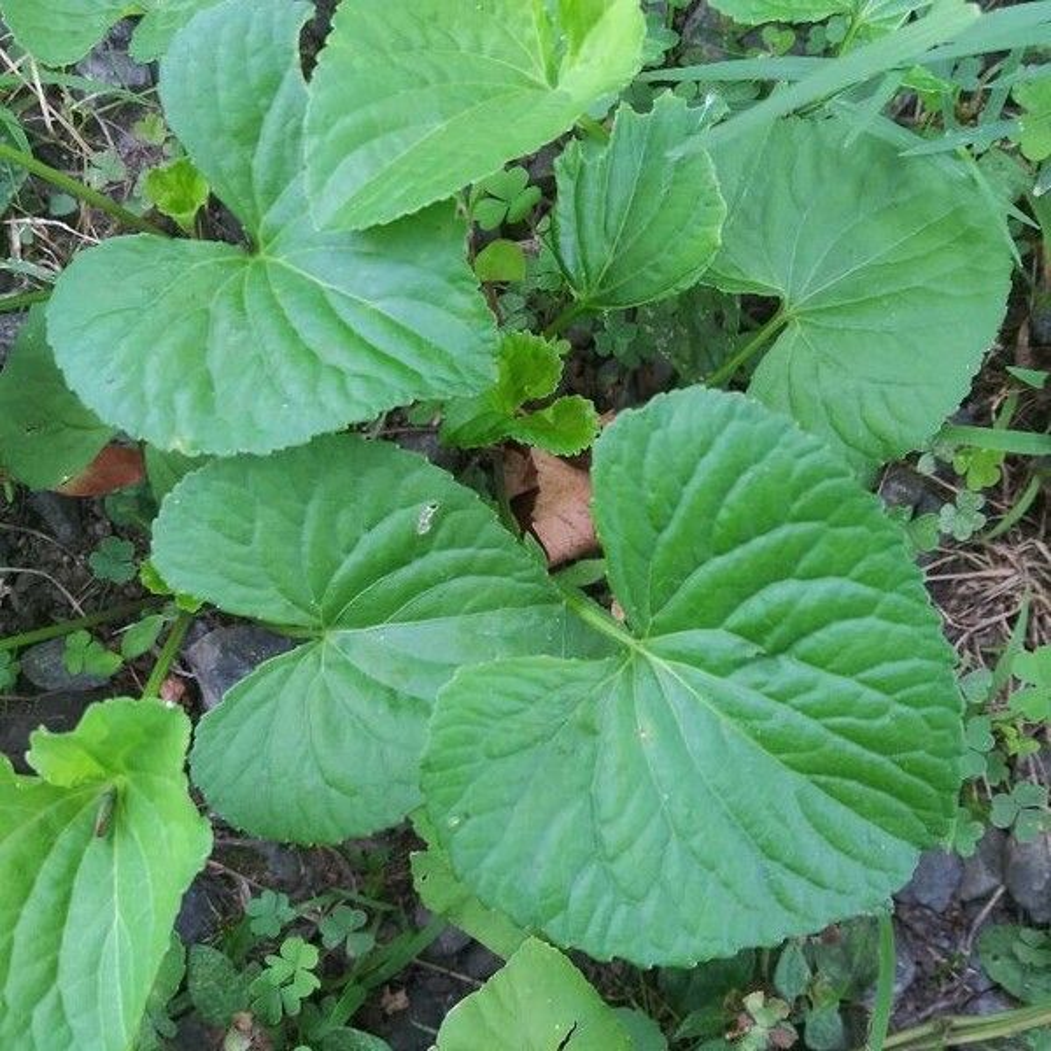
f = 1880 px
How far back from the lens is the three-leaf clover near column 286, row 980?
325 millimeters
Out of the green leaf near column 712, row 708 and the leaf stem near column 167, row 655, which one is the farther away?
the leaf stem
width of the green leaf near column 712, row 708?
80 millimeters
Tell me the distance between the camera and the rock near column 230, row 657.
338 millimeters
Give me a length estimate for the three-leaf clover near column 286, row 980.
15 millimeters
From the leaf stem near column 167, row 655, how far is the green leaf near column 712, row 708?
99 millimeters
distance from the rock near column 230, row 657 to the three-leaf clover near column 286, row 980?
57 millimeters
